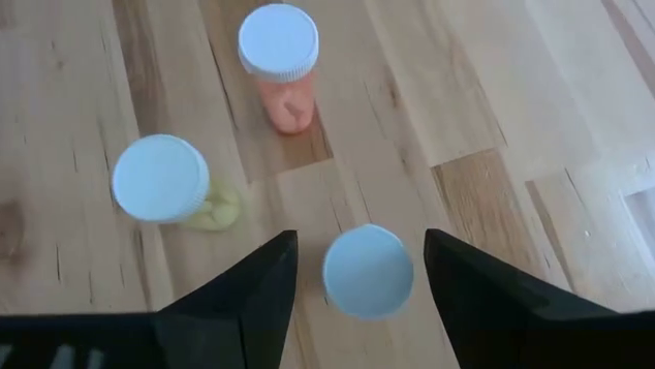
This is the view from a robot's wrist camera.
Check whether the distance from the camera to the spot at pixel x=492, y=140 is below 10 centimeters. (Y/N)
Answer: N
The spot at pixel x=521, y=142 — depth?
Answer: 16.6 centimeters
what is distance of the spot at pixel x=169, y=288 to the camera
Answer: 14.7 centimeters
Tell me the distance from the viewpoint to the spot at pixel x=20, y=106.
Answer: 16.4 centimeters
What's the distance between the spot at pixel x=20, y=106 and the spot at pixel x=169, y=288?
Answer: 11.6 centimeters
